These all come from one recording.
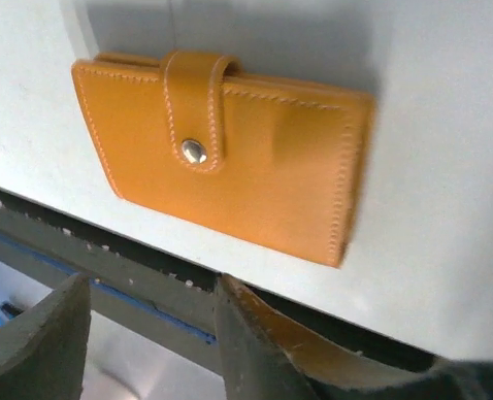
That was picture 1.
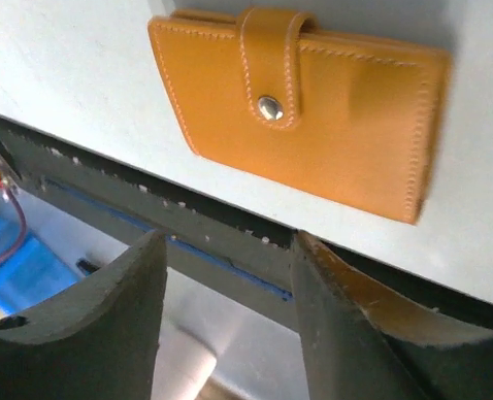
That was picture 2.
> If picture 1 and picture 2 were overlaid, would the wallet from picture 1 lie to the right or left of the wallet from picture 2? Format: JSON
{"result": "left"}
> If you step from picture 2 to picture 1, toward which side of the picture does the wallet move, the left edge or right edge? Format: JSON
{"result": "left edge"}
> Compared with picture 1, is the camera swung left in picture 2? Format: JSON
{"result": "yes"}
